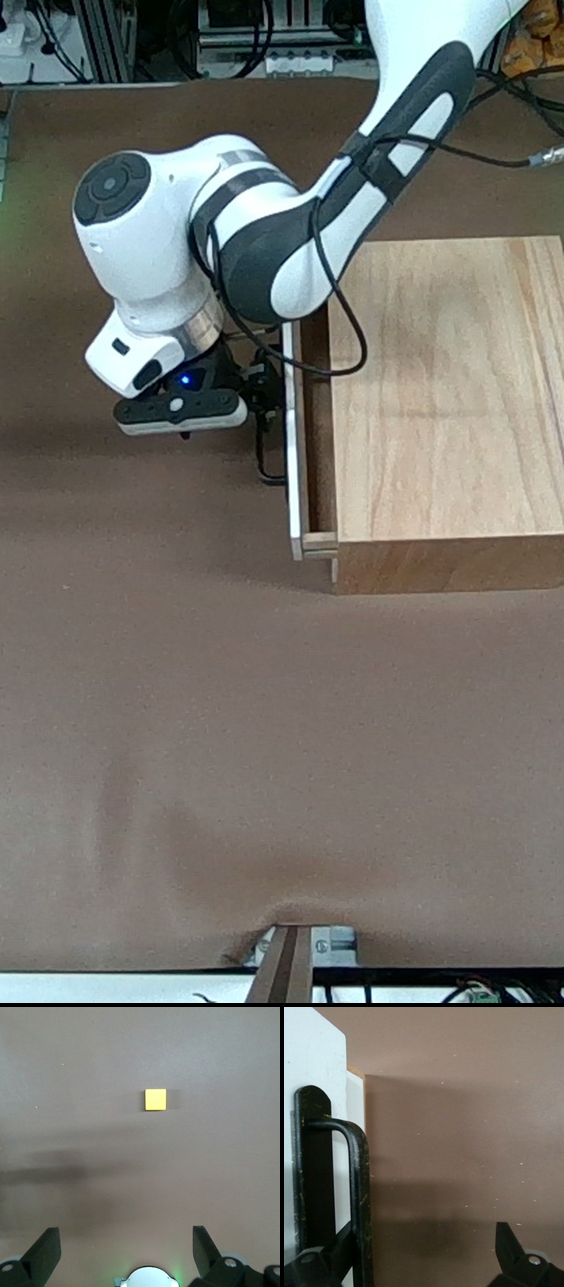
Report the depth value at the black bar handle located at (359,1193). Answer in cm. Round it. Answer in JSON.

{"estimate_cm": 13}

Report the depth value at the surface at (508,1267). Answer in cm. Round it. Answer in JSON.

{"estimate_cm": 12}

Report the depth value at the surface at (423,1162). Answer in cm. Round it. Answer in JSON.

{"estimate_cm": 29}

